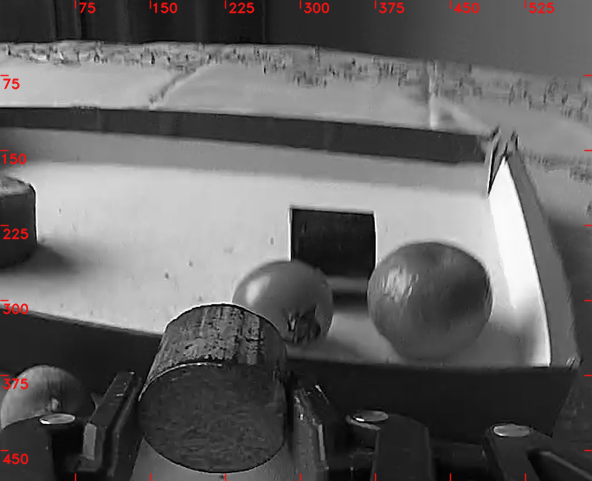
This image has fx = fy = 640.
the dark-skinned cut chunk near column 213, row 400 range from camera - 12.0cm.
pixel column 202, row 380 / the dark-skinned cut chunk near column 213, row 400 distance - 0.5cm.
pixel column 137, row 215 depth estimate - 31.6cm.
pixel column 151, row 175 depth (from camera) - 35.7cm.
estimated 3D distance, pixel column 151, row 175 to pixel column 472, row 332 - 20.9cm.
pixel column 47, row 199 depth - 32.7cm.
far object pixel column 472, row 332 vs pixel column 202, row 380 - Pixel column 472, row 332.
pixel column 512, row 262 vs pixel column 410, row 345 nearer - Pixel column 410, row 345.
